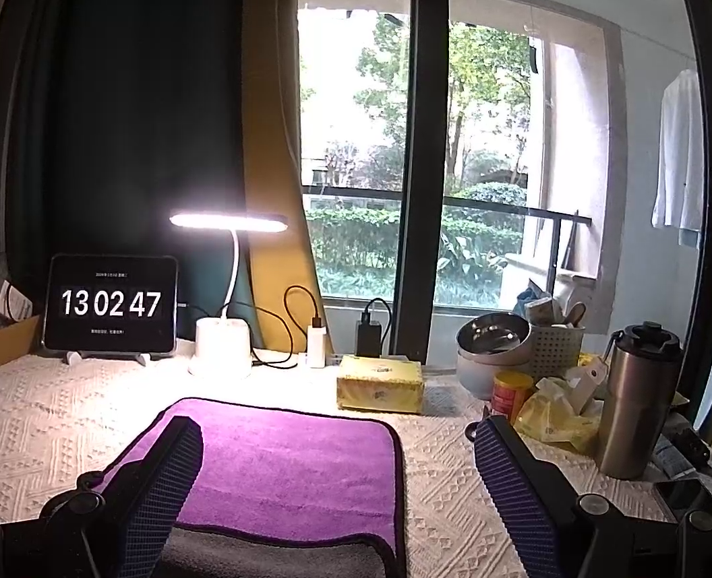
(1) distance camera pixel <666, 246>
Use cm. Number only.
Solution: 203
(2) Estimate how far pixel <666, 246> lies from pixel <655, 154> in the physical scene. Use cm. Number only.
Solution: 56
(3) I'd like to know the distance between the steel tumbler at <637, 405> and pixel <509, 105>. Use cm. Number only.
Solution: 259
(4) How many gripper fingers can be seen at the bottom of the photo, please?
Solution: Two fingers
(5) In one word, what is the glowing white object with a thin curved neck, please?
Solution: Lamp
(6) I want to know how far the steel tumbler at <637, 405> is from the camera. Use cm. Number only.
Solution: 36
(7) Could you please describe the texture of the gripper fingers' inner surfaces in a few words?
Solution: Ridged or ribbed
